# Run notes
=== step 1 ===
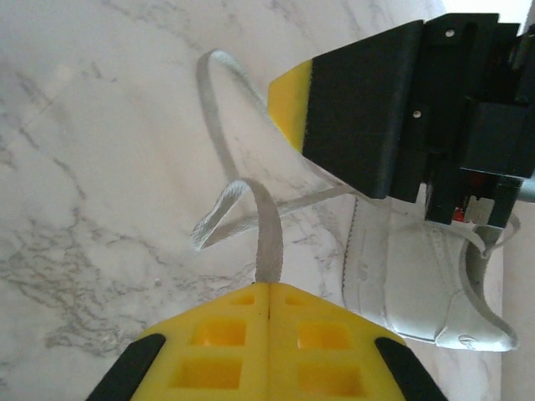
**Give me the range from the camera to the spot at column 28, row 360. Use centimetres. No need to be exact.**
about 12 cm

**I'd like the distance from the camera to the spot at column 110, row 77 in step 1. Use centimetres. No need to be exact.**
about 15 cm

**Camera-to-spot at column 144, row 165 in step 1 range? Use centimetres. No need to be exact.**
about 16 cm

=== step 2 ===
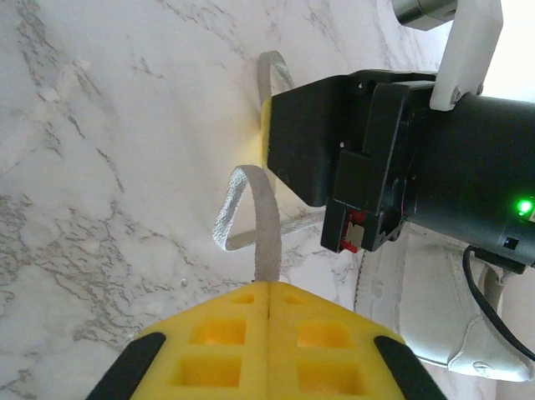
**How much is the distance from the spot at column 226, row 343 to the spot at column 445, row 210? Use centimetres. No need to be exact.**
about 9 cm

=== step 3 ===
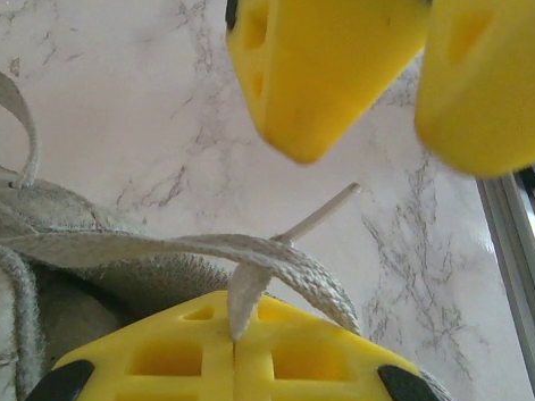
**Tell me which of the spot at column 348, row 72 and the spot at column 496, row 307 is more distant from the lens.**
the spot at column 496, row 307

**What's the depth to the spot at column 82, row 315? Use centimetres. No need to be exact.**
about 11 cm

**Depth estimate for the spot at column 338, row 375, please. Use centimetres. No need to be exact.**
about 7 cm

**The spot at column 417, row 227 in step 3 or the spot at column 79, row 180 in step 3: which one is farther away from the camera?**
the spot at column 417, row 227 in step 3

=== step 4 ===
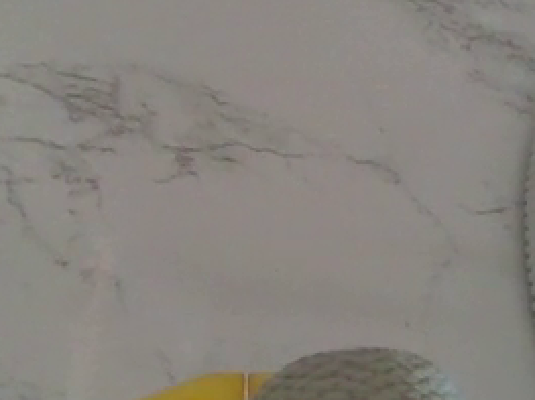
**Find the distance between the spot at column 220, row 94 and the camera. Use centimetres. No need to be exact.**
about 26 cm

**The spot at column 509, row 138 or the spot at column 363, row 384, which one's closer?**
the spot at column 363, row 384

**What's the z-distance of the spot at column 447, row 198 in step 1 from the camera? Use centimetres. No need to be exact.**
about 11 cm

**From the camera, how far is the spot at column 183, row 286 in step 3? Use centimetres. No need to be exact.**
about 11 cm

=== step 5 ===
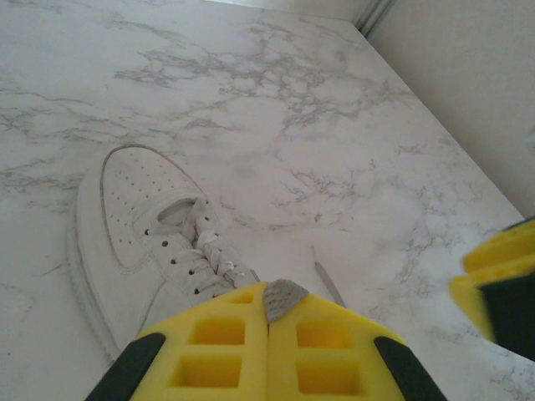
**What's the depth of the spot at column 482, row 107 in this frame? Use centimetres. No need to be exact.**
about 61 cm

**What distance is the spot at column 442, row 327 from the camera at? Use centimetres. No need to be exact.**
about 34 cm

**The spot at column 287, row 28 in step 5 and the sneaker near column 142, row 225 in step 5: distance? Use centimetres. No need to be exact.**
about 51 cm

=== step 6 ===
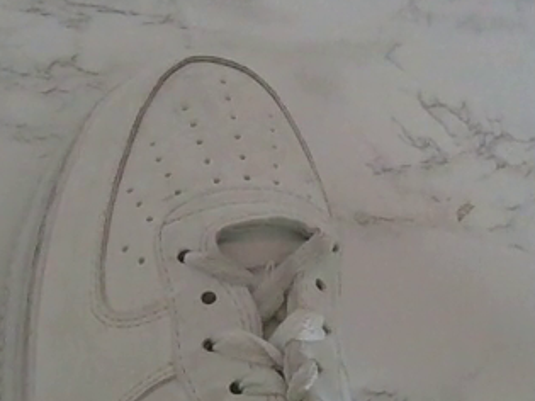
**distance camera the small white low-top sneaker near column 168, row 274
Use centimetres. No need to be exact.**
about 17 cm

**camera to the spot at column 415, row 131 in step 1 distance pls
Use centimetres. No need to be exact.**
about 11 cm

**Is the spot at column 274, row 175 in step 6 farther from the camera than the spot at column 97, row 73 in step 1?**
yes

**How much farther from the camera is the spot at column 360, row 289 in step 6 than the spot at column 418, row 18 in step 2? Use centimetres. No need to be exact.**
14 cm

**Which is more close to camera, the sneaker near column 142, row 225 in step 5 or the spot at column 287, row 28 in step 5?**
the sneaker near column 142, row 225 in step 5

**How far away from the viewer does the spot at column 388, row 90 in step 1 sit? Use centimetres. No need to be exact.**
about 11 cm

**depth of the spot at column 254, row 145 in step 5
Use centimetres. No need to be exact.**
about 37 cm

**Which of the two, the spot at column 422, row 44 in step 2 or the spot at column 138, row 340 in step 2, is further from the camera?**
the spot at column 422, row 44 in step 2

